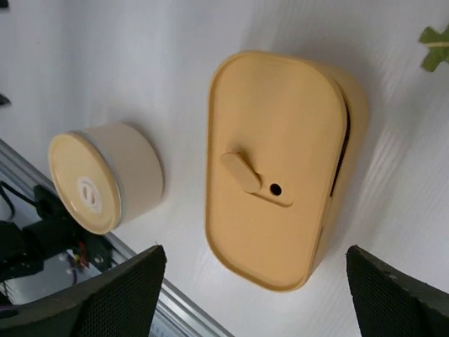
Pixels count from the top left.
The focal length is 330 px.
How far forward, along the gripper's axis, is the lid at x=83, y=180 from the tips of the jaws? Approximately 6.6 inches.
so is the lid at x=83, y=180 left of the tool tip or what
True or false? True.
